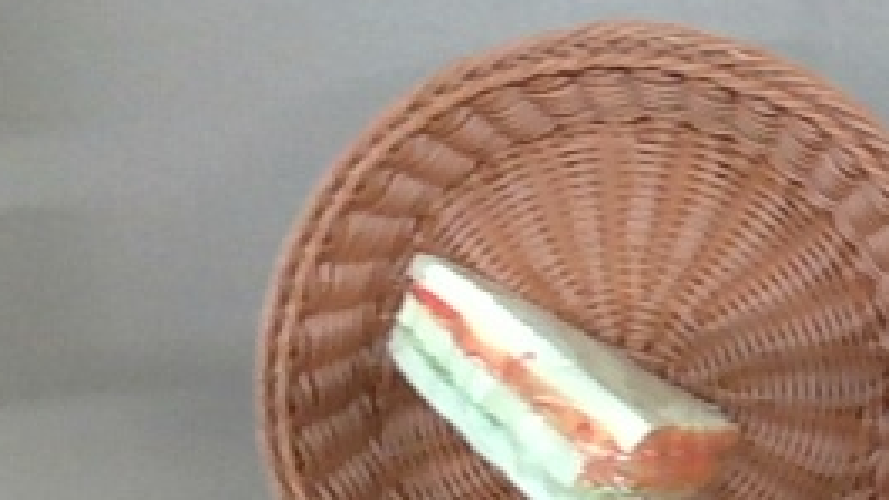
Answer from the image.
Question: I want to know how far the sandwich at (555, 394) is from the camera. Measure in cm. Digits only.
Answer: 46.4

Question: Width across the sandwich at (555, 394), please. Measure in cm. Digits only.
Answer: 6.2

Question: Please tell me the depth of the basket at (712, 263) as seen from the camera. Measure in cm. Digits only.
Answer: 54.4

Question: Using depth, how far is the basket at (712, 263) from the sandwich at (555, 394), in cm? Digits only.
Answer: 11.4

